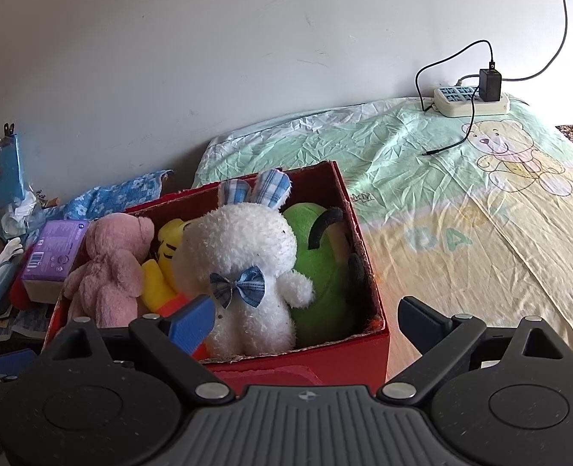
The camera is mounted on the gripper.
Camera distance of the spot at pixel (228, 361), in m?
0.175
Determine whether the spot at pixel (347, 210) is positioned at a distance of less than 0.33 m from the camera. Yes or no?
yes
how far past the spot at pixel (521, 299) is the spot at pixel (60, 264), depth-wise
Measure in m.
0.127
What depth does the camera see the spot at pixel (390, 22) at, in m?
0.522
Is the spot at pixel (279, 184) further away from the camera than the spot at pixel (332, 426)? Yes or no?
yes
What's the length of the vector from the spot at pixel (279, 184) to the spot at pixel (332, 426), in m?
0.233
